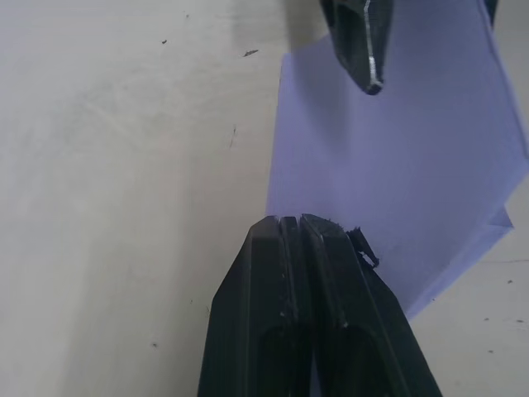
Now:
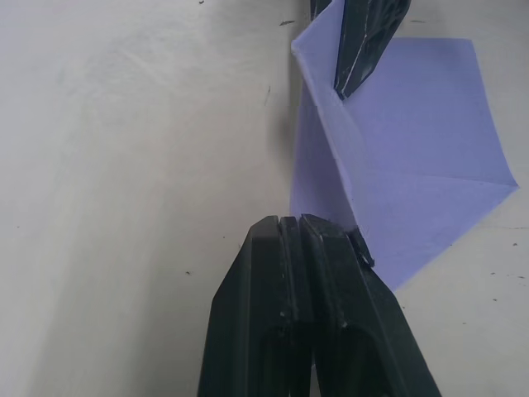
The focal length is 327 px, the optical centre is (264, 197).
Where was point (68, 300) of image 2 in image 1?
[45, 373]
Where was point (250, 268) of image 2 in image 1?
on the gripper
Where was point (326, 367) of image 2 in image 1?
on the gripper
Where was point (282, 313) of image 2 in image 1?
on the gripper
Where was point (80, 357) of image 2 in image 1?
out of view
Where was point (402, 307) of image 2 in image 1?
hidden
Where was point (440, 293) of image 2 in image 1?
[437, 336]
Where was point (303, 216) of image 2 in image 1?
on the gripper
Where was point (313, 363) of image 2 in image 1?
on the gripper
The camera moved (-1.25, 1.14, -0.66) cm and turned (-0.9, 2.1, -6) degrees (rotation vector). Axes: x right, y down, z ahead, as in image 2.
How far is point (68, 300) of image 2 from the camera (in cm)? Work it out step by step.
Same point in image 1: (45, 373)
Lens distortion: small
Without the rotation = (45, 373) rotated by (0.9, -2.1, 6) degrees = (12, 346)
Shift in x = 12 - 68 = -56 px
Pixels from centre = 12 - 264 = -252 px
Depth = (focal length * move right - pixels from centre * move ahead) / shift = (327 * (-1.25) - (-252) * (-0.66)) / (-56) = (-408.75 - 166.32) / (-56) = -575.07 / (-56) = 10.3 cm
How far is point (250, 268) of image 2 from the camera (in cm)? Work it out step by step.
Same point in image 1: it moves with the camera, so can't triangulate
Depth: about 6.5 cm
